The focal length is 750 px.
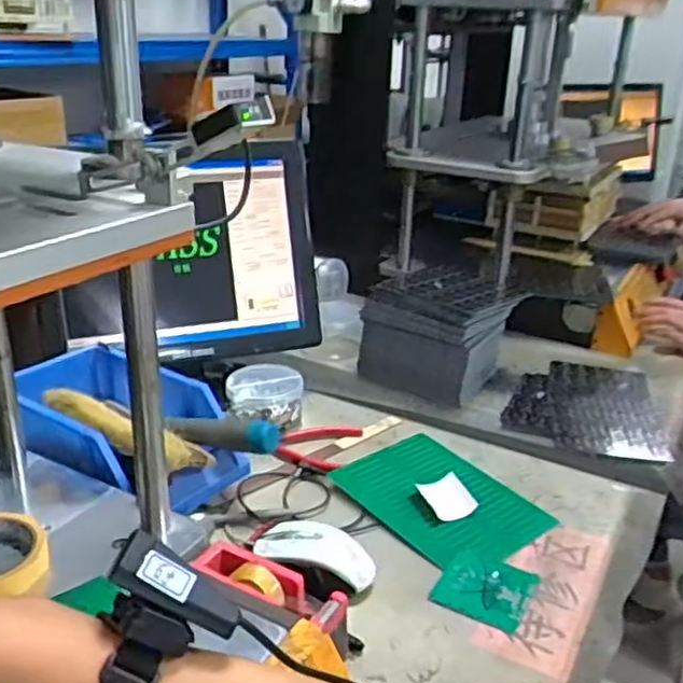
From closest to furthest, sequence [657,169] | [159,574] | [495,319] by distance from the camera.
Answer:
1. [159,574]
2. [495,319]
3. [657,169]

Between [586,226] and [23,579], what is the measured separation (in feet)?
3.860

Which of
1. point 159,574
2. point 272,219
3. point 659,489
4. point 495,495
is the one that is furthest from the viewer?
point 272,219

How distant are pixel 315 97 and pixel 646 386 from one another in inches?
28.10

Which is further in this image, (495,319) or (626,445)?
(495,319)

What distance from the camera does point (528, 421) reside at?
1.009m

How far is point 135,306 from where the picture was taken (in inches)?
21.68

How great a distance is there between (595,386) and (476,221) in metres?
0.479

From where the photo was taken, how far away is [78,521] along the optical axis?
0.725 metres

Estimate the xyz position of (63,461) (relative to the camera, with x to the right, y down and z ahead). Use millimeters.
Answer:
(-272, 117, 725)

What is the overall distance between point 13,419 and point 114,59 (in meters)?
0.359

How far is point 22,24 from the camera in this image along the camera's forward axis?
180.6cm

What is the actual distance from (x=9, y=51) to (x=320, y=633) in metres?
1.813

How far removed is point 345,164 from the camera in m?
1.376

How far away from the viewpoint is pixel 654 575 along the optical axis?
173.9 centimetres

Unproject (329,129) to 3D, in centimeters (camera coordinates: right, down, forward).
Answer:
(-2.3, -38.9, 138.0)

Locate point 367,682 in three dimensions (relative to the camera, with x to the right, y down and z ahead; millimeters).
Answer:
(21, 271, 592)

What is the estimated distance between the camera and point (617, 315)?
1.265 metres

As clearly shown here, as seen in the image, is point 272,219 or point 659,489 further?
point 272,219

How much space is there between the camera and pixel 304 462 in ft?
2.834

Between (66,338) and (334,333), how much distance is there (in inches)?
17.22

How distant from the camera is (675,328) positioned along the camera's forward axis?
1.221m
